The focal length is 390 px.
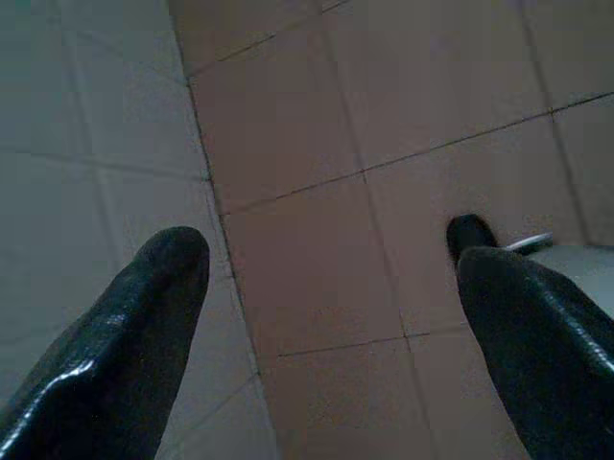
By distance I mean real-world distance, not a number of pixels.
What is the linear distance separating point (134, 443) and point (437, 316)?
24.99 inches

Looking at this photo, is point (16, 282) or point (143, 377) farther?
point (16, 282)

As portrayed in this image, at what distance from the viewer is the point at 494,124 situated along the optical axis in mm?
599

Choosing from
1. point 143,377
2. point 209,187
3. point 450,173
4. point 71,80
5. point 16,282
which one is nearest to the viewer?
point 143,377

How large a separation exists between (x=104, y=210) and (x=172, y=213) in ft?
0.483

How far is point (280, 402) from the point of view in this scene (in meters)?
0.748

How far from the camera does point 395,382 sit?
0.671 metres

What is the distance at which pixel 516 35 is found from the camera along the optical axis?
0.584 metres

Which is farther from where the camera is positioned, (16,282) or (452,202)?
(452,202)

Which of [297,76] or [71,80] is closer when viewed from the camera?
[71,80]

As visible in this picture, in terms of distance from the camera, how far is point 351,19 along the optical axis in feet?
2.177

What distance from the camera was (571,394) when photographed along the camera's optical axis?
0.201 feet

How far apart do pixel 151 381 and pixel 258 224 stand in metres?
0.685

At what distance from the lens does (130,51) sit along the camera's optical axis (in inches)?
25.19

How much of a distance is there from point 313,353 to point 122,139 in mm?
482

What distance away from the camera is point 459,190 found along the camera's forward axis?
62.0 centimetres

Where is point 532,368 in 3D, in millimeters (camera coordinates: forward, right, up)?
(71, 41, -25)

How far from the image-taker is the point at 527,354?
0.237ft

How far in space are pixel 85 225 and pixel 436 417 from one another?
24.04 inches

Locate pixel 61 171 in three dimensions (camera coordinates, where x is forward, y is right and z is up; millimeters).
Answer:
(462, -295, 71)

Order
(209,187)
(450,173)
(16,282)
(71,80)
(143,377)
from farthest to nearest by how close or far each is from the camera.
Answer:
(209,187)
(450,173)
(71,80)
(16,282)
(143,377)

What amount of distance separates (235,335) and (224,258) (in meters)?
0.150

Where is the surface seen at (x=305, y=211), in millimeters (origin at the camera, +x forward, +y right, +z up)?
(712, -6, 35)
